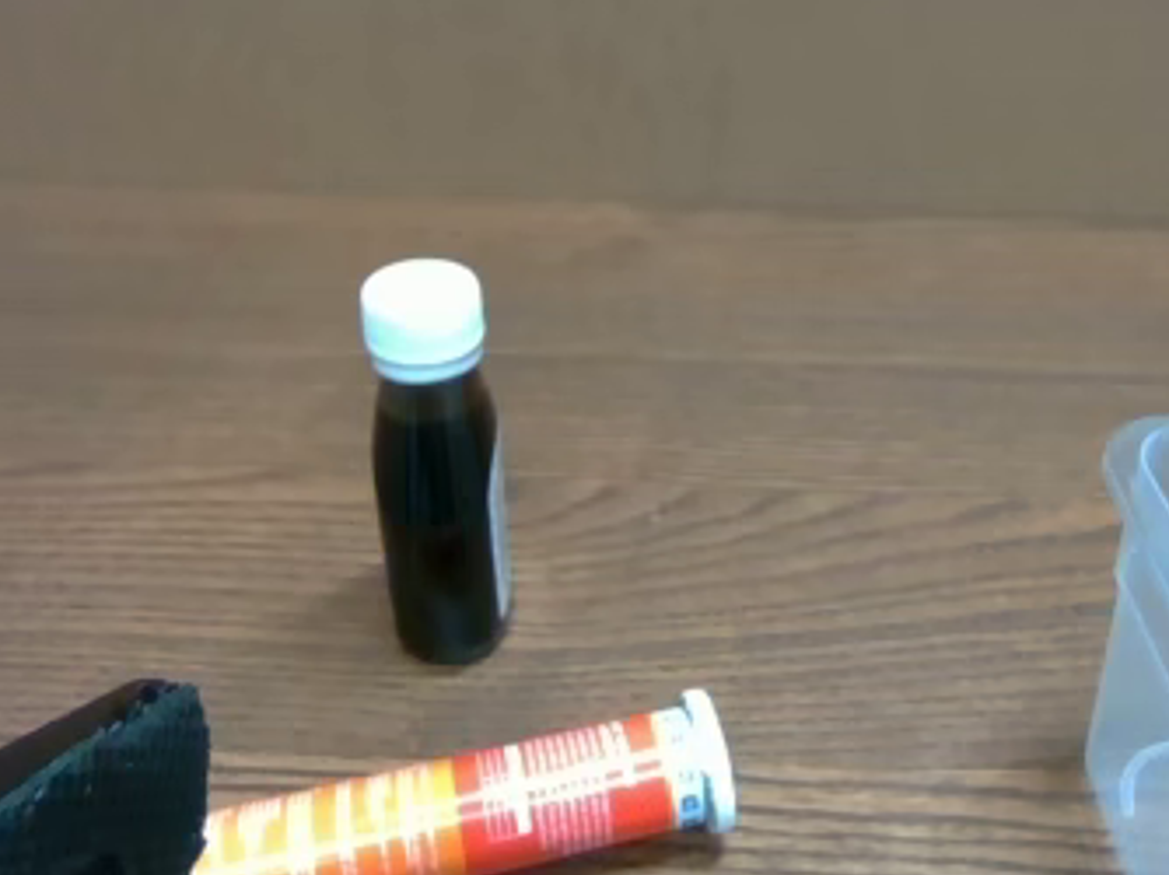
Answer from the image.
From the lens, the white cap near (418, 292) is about 285 mm away.
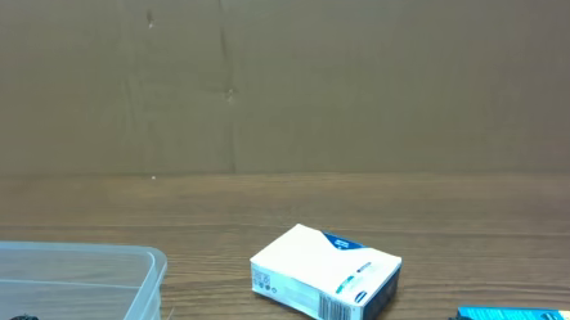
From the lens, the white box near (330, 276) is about 343 mm away.
